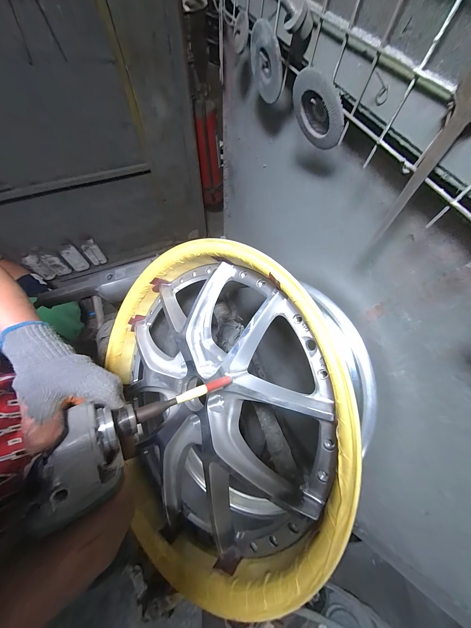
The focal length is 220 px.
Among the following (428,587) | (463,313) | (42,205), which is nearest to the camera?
(463,313)

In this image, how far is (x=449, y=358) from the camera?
1.013 ft

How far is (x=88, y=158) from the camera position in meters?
1.03

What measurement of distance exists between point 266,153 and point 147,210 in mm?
995

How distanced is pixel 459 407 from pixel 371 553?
64.7cm

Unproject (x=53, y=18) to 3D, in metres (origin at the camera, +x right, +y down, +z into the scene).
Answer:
(-0.578, -0.939, 0.686)

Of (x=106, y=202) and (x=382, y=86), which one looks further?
(x=106, y=202)

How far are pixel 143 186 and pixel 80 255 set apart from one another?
57.7 cm

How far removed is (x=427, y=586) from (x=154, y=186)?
1727mm

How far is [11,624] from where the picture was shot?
0.576ft

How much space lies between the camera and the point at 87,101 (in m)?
0.88

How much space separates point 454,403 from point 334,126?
1.426 feet

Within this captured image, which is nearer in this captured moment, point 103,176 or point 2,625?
point 2,625

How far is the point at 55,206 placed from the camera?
109.0cm

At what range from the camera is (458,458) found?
13.48 inches

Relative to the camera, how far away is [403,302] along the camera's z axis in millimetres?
345

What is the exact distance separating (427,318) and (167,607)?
2.079ft

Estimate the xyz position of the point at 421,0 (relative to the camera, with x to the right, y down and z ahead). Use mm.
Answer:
(169, -286, 197)

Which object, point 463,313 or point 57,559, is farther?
point 463,313

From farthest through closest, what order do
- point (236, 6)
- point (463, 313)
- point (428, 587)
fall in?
point (428, 587)
point (236, 6)
point (463, 313)

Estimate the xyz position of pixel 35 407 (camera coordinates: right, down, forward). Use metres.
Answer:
(-0.173, 0.081, 0.186)

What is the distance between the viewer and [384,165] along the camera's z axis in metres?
0.28

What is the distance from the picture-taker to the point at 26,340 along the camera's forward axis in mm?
249
